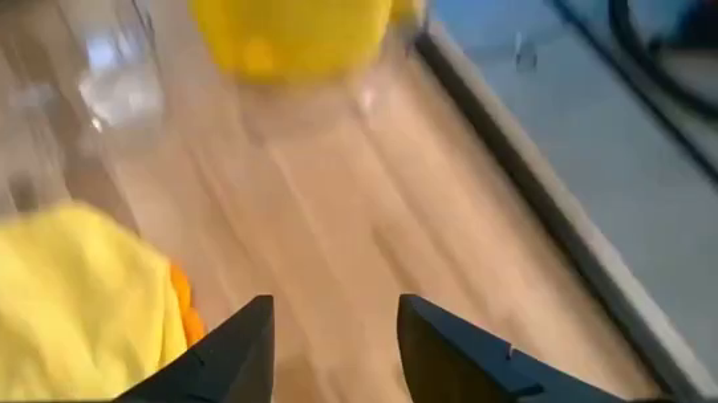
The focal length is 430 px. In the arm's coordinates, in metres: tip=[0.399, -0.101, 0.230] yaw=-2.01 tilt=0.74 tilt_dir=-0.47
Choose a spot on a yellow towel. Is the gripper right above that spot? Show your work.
Yellow towel: at (68, 329)
Spot straight below the gripper: (307, 379)
Gap right in the picture: about -0.162 m
Gap up in the picture: about 0.028 m
Picture right, in the arm's axes = (cos(yaw), sin(yaw)) = (cos(-2.01), sin(-2.01)) = (-0.425, -0.905)
Picture up, in the arm's axes = (-sin(yaw), cos(yaw)) = (0.905, -0.425)
Move = gap right * picture right + gap up * picture up = -0.162 * (-0.425, -0.905) + 0.028 * (0.905, -0.425) = (0.094, 0.135) m
New position = tip + move = (0.399, -0.101) + (0.094, 0.135) = (0.493, 0.034) m
Length of the move = sqrt(0.094^2 + 0.135^2) = 0.165 m
Lined up (within 0.02 m)? 0.165 >= 0.02, so no
